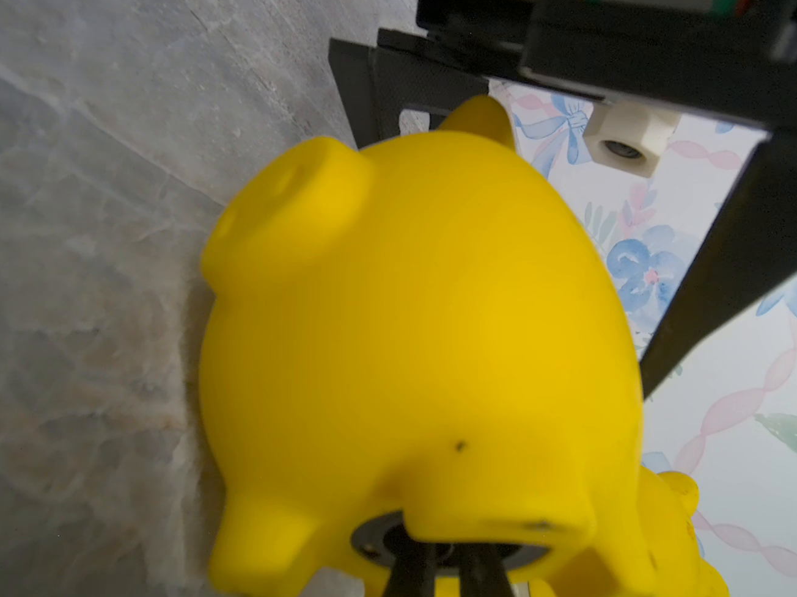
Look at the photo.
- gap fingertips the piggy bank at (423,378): 5 centimetres
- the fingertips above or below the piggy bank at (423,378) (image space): below
